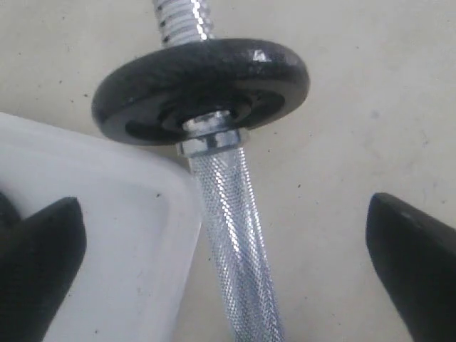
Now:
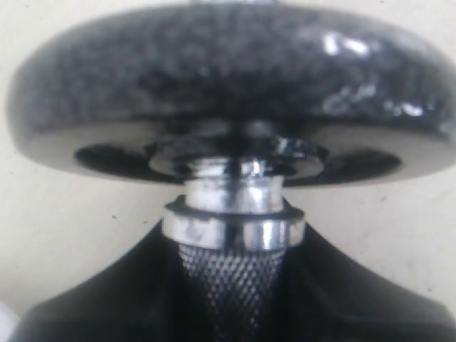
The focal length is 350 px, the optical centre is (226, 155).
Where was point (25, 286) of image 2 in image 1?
hidden
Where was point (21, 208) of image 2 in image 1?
hidden
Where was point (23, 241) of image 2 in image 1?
hidden
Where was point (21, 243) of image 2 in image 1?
hidden
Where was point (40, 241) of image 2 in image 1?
hidden
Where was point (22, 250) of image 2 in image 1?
hidden
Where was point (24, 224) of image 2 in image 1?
hidden
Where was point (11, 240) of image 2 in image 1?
hidden
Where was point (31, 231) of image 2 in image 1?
hidden
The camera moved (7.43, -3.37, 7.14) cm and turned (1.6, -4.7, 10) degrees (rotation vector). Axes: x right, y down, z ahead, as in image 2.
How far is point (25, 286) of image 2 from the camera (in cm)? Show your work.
Same point in image 1: hidden, so can't triangulate
Depth by eye ~ 13.1 cm
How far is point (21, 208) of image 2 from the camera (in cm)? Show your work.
Same point in image 1: hidden, so can't triangulate
Depth by eye ~ 13.2 cm
